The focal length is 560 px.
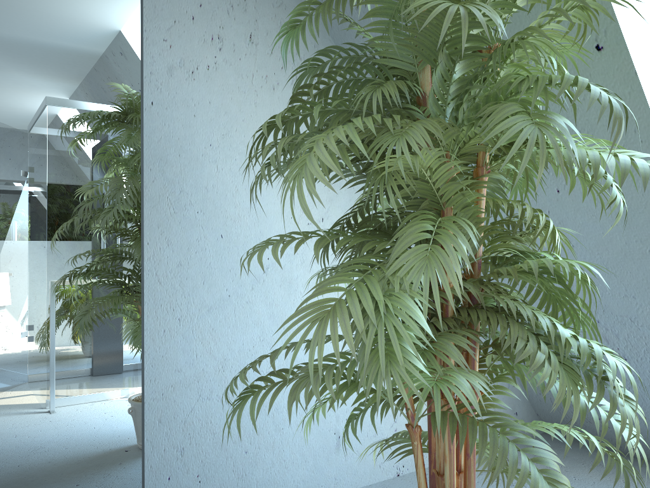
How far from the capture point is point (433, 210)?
121 centimetres

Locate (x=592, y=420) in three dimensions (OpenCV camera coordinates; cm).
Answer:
(133, 88, 281)

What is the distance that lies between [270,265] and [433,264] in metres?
1.31

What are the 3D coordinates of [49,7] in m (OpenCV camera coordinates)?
(-0.89, -0.76, 1.81)

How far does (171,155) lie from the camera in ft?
6.58

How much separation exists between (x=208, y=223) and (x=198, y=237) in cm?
6

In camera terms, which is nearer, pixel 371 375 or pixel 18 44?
pixel 371 375

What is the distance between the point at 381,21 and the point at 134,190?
1.11m

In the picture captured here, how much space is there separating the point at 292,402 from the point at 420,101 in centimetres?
71

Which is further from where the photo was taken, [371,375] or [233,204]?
[233,204]

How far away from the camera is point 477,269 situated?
1.25 metres

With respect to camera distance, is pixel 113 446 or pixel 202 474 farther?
pixel 202 474

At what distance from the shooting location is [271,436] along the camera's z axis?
2200mm

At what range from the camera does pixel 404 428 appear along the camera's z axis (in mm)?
2581

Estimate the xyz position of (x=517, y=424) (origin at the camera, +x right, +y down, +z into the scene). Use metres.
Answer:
(0.38, 0.36, 1.11)

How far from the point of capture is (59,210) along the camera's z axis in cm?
181

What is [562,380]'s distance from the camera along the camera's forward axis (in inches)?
40.7

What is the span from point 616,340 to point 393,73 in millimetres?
1689

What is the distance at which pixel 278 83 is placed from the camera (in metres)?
2.26

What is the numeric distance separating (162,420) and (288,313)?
0.61 meters

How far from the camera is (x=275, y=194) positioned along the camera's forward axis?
2239 mm

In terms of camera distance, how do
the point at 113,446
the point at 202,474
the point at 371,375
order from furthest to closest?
the point at 202,474 > the point at 113,446 > the point at 371,375

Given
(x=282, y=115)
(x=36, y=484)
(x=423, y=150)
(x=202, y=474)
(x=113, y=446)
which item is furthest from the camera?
(x=202, y=474)
